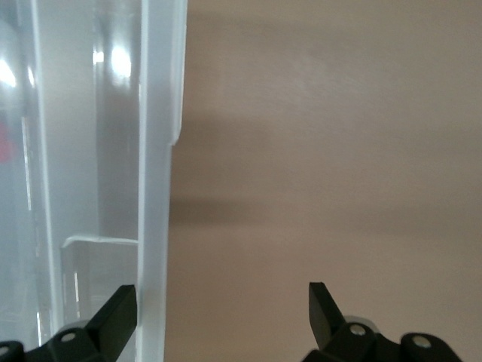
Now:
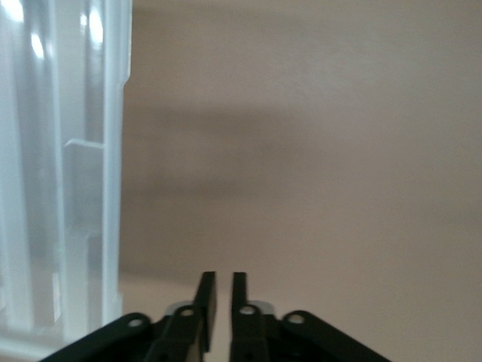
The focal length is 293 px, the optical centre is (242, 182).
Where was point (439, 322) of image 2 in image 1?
out of view
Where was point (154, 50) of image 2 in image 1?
[264, 93]
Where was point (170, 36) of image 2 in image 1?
[287, 75]
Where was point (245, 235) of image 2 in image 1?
[366, 308]
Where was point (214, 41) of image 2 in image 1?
[343, 81]
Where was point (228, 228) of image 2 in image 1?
[346, 301]
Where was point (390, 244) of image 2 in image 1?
out of view
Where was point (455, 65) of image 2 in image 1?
out of view
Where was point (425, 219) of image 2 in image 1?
out of view
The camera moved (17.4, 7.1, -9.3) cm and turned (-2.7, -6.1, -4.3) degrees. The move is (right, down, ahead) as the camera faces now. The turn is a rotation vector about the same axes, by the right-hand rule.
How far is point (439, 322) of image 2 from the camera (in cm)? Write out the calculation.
Same point in image 1: out of view, so can't triangulate
Depth ≈ 44.6 cm
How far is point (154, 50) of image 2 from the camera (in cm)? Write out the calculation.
Same point in image 1: (264, 93)
Lens distortion: small
Without the rotation = (264, 93) rotated by (2.7, 6.1, 4.3) degrees = (304, 79)
Disparity in x = 304 - 154 = 150 px
Pixels from centre = 304 - 242 = 62 px
Depth = (focal length × move right - pixels from centre × move ahead) / disparity = (293 × 17.4 - 62 × (-9.3)) / 150 = (5098.2 - (-576.6)) / 150 = 5674.8 / 150 = 37.8 cm
